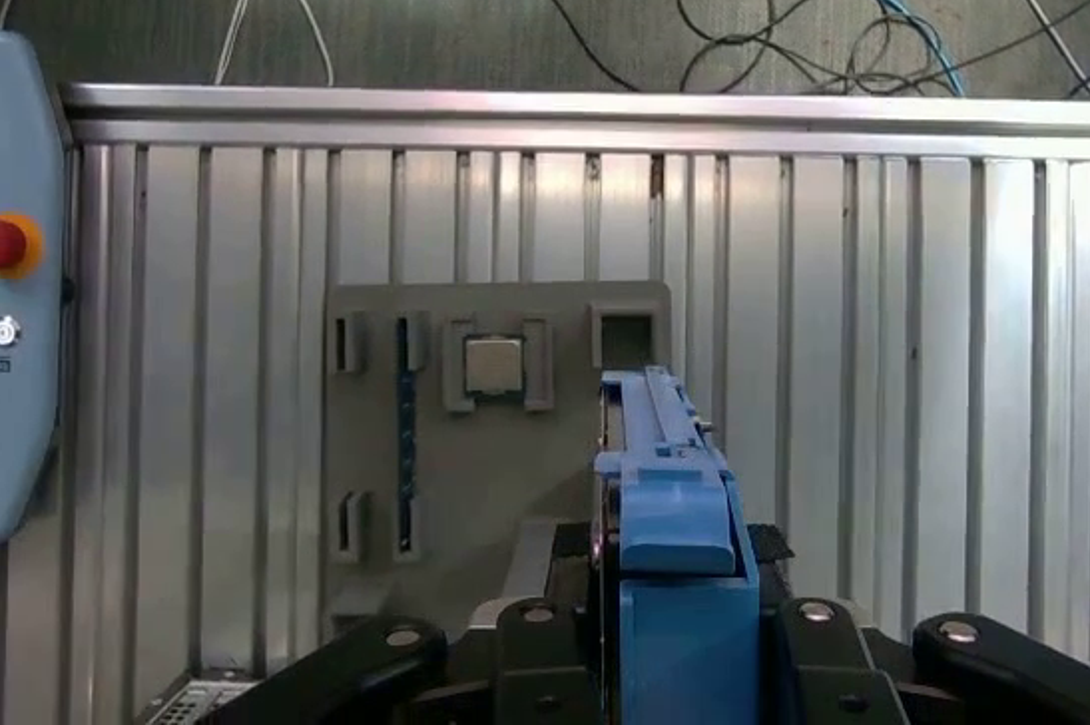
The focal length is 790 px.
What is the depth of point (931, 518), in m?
0.487
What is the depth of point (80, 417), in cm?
48.2
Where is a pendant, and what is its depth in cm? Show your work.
Location: (14, 367)
Edge pixels: (22, 36), (22, 518)
Size in the image = 518 − 36 = 482 px
Real size ≈ 28.0 cm
Depth = focal length × real size / size in the image = 790 × 28.0 / 482 = 45.9 cm
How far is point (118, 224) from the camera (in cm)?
48.4
